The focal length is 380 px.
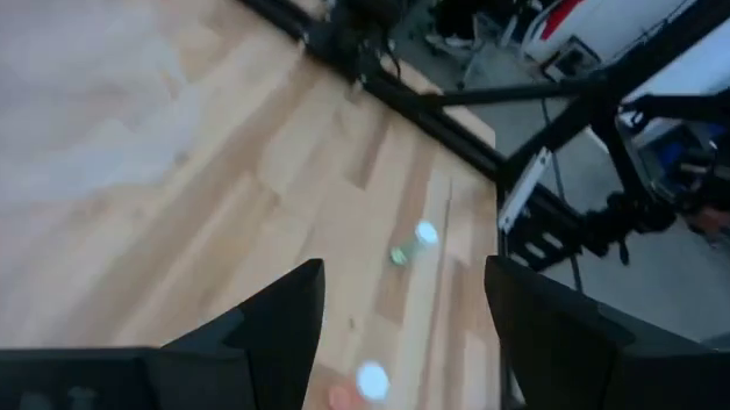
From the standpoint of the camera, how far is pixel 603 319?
65 millimetres

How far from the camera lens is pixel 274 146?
17.77 inches

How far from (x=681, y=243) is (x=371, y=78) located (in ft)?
15.172

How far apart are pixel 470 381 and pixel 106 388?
1.437ft

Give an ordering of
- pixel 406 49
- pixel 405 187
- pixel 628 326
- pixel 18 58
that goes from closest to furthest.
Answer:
pixel 628 326, pixel 18 58, pixel 405 187, pixel 406 49

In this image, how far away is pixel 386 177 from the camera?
53.6 cm

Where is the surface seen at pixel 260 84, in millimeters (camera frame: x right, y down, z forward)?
(-138, -161, 502)

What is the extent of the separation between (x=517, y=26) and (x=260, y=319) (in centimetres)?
349.5

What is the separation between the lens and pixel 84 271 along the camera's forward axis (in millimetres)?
277

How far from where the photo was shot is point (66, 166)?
1.023ft

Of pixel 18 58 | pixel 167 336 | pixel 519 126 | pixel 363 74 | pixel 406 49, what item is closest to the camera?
pixel 167 336

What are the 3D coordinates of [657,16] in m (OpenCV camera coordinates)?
(3.333, -2.147, 4.233)

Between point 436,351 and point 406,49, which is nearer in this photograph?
point 436,351

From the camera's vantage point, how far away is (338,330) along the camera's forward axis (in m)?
0.361

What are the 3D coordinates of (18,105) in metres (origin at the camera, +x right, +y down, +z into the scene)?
(-0.293, -0.084, 0.318)

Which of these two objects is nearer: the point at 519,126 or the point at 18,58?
the point at 18,58

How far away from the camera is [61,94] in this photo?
1.128 feet

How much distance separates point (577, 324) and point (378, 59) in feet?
2.058

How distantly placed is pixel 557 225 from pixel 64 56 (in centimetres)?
78.0

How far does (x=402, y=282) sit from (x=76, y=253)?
1.017 ft

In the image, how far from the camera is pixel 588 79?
0.549 metres

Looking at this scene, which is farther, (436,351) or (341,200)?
(341,200)

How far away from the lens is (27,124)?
1.028 ft
